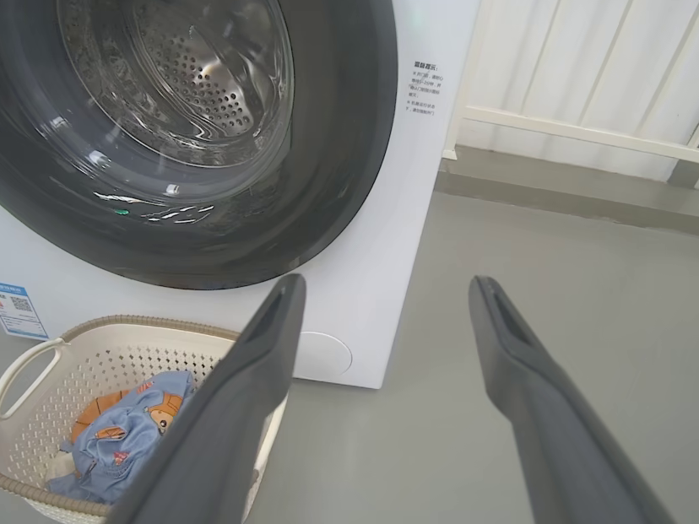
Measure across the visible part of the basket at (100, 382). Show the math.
Actual size ~ 22.1 cm
Endpoints: (18, 494), (149, 317)
Size in the image = sqrt((149 - 18)**2 + (494 - 317)**2) = 220 px
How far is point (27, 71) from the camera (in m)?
0.407
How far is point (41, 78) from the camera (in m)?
0.419
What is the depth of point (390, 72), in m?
0.333
